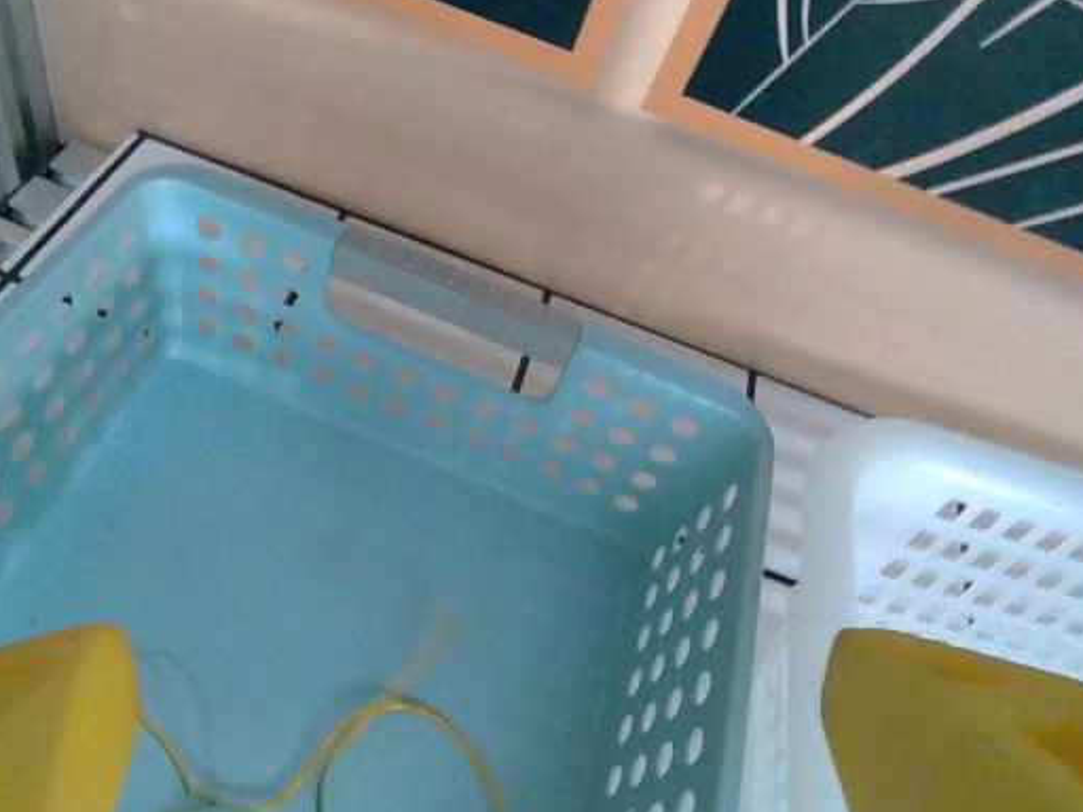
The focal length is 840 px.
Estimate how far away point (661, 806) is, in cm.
20.6
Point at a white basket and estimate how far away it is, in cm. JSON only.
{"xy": [946, 538], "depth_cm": 24.5}
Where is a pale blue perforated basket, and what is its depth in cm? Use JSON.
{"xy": [161, 445], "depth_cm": 28.7}
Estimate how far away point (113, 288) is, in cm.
25.4
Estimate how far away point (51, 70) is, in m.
0.368
